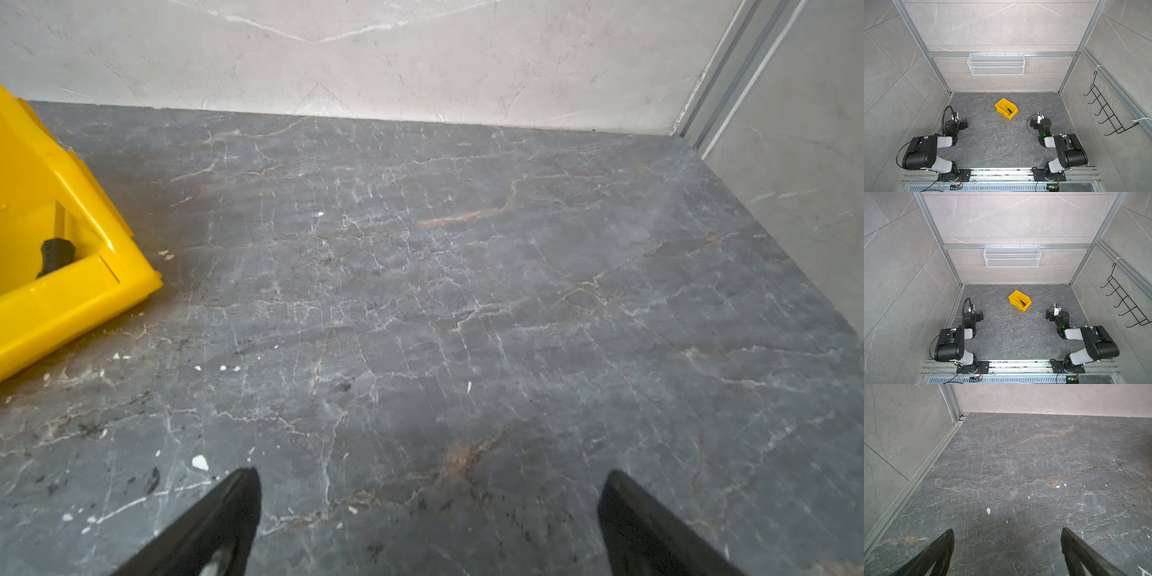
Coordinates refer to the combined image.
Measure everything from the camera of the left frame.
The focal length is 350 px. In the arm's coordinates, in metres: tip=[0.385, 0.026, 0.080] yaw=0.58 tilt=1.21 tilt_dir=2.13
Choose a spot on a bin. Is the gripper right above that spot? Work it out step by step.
Bin: at (35, 307)
Spot straight below the gripper: (425, 533)
Offset right in the image ≈ -0.188 m
Offset up in the image ≈ 0.079 m
Image right, in the arm's axes = (cos(yaw), sin(yaw)) = (cos(0.58), sin(0.58)) = (0.836, 0.548)
Image up, in the arm's axes = (-sin(yaw), cos(yaw)) = (-0.548, 0.836)
Move = offset right × image right + offset up × image up = -0.188 × (0.836, 0.548) + 0.079 × (-0.548, 0.836) = (-0.200, -0.037) m
New position = tip + move = (0.385, 0.026) + (-0.200, -0.037) = (0.185, -0.011) m
Distance to move = √((-0.200)² + (-0.037)²) = 0.203 m
Lined up (within 0.02 m)? 0.203 ≥ 0.02, so no
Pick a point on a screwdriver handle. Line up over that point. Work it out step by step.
Screwdriver handle: at (56, 254)
Spot straight below the gripper: (425, 533)
Offset right in the image ≈ -0.226 m
Offset up in the image ≈ 0.130 m
Image right, in the arm's axes = (cos(yaw), sin(yaw)) = (cos(0.58), sin(0.58)) = (0.836, 0.548)
Image up, in the arm's axes = (-sin(yaw), cos(yaw)) = (-0.548, 0.836)
Move = offset right × image right + offset up × image up = -0.226 × (0.836, 0.548) + 0.130 × (-0.548, 0.836) = (-0.260, -0.015) m
New position = tip + move = (0.385, 0.026) + (-0.260, -0.015) = (0.125, 0.011) m
Distance to move = √((-0.260)² + (-0.015)²) = 0.260 m
Lined up already (within 0.02 m)? 0.260 ≥ 0.02, so no
